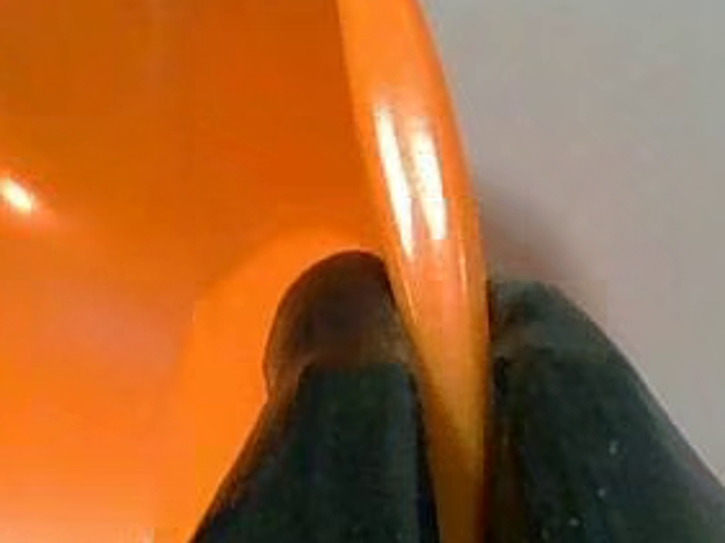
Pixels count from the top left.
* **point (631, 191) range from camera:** 15.0 cm
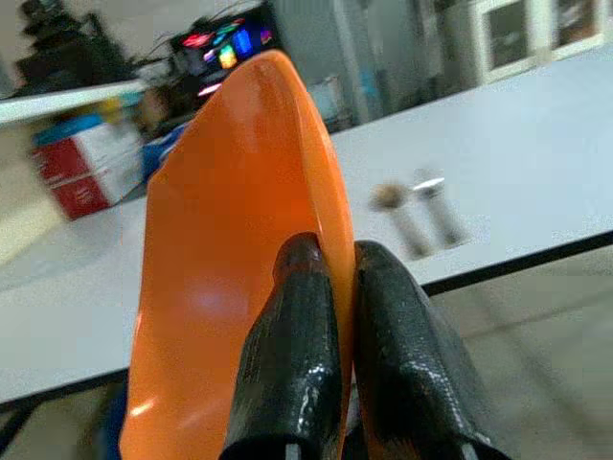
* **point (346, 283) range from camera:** 7.5 cm
